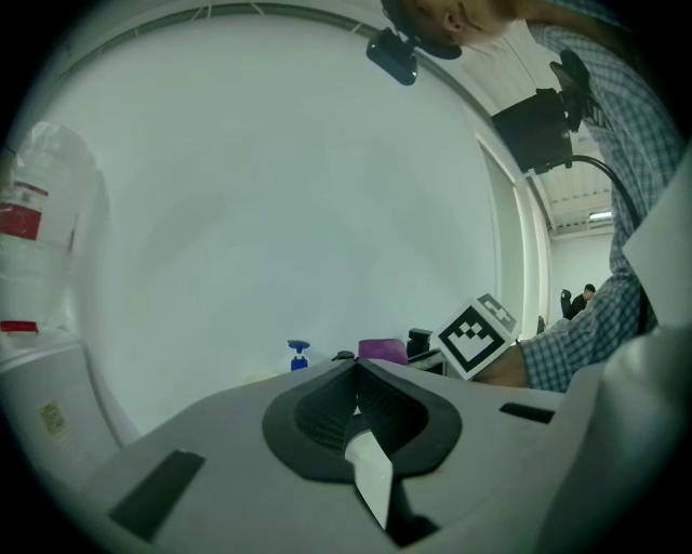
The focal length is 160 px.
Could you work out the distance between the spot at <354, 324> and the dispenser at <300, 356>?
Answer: 14.1 centimeters.
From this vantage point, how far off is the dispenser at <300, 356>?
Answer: 27.9 centimeters.
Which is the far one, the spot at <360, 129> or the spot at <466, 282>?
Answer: The spot at <466, 282>.
